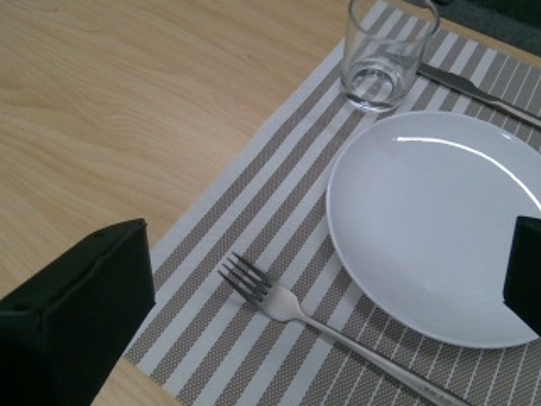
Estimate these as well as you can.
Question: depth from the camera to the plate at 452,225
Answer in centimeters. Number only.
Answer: 28.7

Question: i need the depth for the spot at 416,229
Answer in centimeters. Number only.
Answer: 28.6

